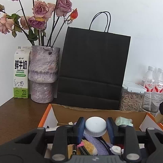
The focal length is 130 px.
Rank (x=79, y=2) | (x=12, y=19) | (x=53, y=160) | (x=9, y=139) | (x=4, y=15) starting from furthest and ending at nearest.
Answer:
(x=79, y=2)
(x=12, y=19)
(x=4, y=15)
(x=9, y=139)
(x=53, y=160)

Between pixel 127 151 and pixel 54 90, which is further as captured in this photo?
pixel 54 90

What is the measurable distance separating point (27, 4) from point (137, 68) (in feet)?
2.209

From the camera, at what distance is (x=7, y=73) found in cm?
63.2

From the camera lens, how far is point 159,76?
0.549 metres

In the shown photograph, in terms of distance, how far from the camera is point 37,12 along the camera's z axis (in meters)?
0.357

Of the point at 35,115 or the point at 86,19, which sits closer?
the point at 35,115

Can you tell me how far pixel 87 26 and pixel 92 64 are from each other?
0.658 ft

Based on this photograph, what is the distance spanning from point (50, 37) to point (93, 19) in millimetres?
213

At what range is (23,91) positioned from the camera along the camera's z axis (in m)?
0.545

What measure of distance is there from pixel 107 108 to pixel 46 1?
1.966ft

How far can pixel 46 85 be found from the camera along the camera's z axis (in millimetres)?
525

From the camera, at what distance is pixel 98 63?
0.485 m

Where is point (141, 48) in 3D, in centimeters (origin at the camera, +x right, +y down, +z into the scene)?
(29.2, -16.8, 56.1)

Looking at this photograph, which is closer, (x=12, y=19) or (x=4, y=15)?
(x=4, y=15)

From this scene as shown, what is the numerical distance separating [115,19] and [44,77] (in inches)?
16.46

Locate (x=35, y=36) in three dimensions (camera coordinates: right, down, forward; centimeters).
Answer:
(-18.9, -18.2, 47.0)

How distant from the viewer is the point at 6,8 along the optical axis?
0.552m

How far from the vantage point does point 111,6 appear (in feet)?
1.733

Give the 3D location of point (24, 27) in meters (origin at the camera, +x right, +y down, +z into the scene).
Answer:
(-0.255, -0.236, 0.486)

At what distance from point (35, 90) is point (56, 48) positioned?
7.92 inches

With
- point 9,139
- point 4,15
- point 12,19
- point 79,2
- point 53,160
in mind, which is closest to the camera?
point 53,160

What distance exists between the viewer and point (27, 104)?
49.7 centimetres
